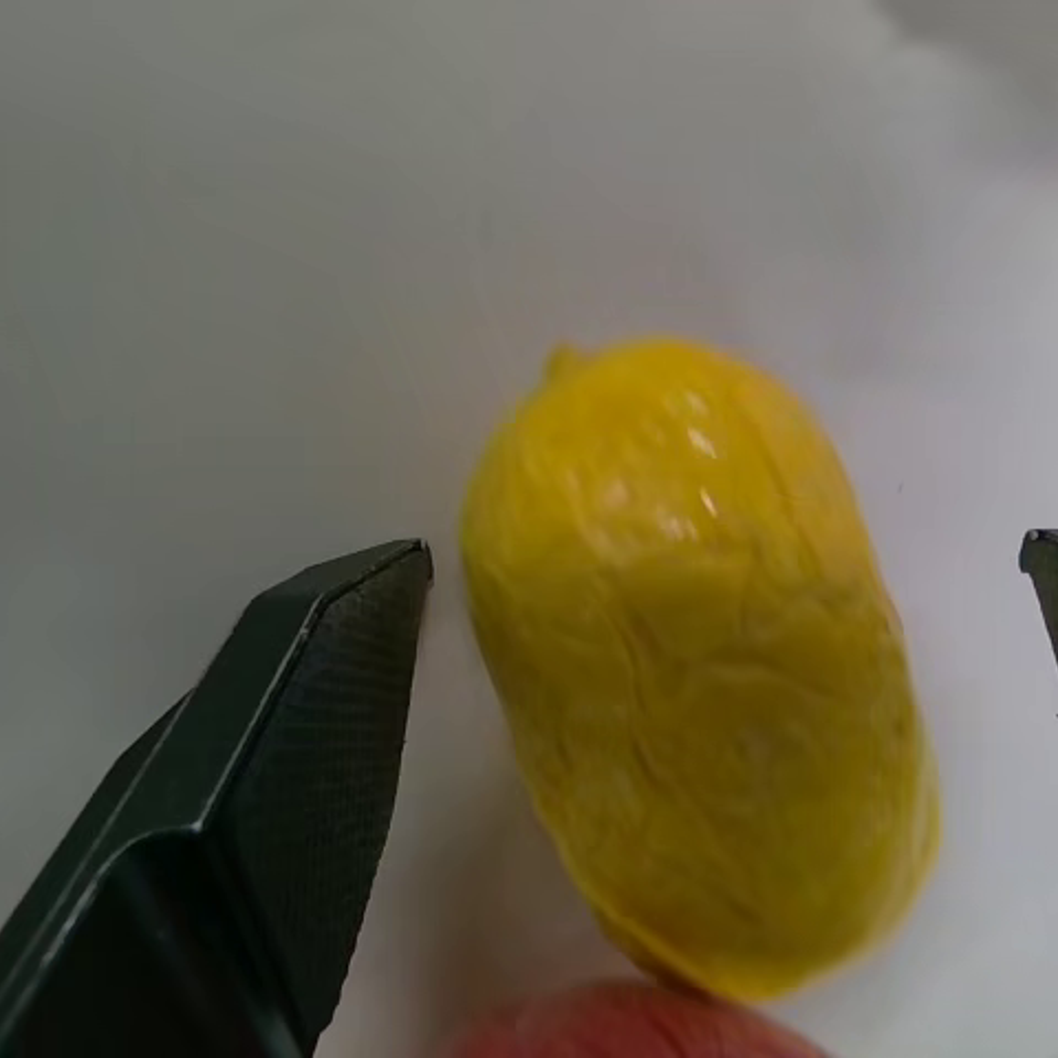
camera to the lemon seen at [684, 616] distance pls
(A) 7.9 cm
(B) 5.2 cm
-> A
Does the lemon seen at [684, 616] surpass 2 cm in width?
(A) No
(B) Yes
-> B
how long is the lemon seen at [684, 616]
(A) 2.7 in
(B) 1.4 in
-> A
